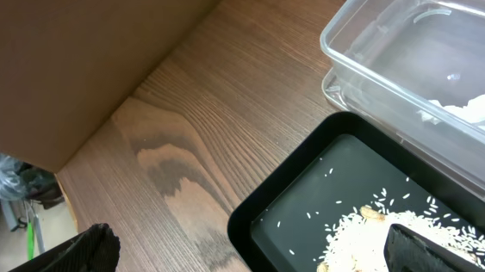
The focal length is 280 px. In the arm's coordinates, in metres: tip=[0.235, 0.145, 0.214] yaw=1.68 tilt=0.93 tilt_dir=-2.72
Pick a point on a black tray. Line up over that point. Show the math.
Black tray: at (348, 147)
Going straight down, the gripper lands at: (331, 256)
Offset right in the picture ≈ 0.030 m
Offset up in the picture ≈ 0.115 m
Picture right, in the arm's axes = (cos(yaw), sin(yaw)) = (cos(1.68), sin(1.68)) = (-0.109, 0.994)
Picture up, in the arm's axes = (-sin(yaw), cos(yaw)) = (-0.994, -0.109)
Move = offset right × picture right + offset up × picture up = 0.030 × (-0.109, 0.994) + 0.115 × (-0.994, -0.109) = (-0.118, 0.017) m
Goal = tip + move = (0.235, 0.145) + (-0.118, 0.017) = (0.117, 0.162) m
Length of the move = √((-0.118)² + 0.017²) = 0.119 m
Already lined up (within 0.02 m)? 0.119 ≥ 0.02, so no
